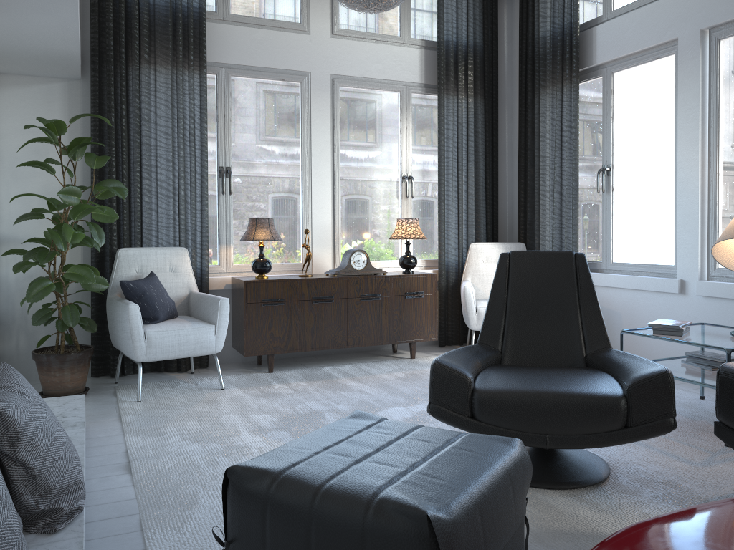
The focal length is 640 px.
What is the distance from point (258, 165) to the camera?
178 inches

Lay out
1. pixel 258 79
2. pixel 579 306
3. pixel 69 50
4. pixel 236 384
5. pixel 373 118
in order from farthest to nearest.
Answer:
pixel 373 118 > pixel 258 79 > pixel 236 384 > pixel 69 50 > pixel 579 306

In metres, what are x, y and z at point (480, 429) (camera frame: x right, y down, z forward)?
(0.39, 0.62, 2.21)

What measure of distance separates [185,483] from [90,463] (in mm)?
486

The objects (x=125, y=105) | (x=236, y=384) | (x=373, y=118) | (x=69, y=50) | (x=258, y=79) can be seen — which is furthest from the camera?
(x=373, y=118)

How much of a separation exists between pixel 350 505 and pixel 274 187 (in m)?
3.50

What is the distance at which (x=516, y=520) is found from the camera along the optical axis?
1488 mm

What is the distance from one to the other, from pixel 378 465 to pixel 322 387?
90.9 inches

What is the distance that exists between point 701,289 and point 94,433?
3.35 meters

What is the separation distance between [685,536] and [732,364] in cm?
119

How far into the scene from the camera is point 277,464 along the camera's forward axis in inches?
57.2

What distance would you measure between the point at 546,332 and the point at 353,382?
1.48 metres

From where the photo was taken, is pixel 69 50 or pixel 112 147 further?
pixel 112 147

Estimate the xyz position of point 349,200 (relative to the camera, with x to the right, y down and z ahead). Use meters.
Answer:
(-0.13, -0.37, 4.82)

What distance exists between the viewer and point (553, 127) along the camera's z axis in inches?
186

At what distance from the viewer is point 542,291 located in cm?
275

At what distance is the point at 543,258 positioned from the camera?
2.81m

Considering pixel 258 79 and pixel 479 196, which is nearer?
pixel 258 79

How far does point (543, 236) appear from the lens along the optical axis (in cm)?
491

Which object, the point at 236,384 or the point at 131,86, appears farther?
the point at 131,86

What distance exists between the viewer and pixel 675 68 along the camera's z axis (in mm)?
3931

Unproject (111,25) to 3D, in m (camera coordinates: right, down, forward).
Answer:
(-1.60, -1.40, 3.97)

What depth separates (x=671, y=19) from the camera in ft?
12.8
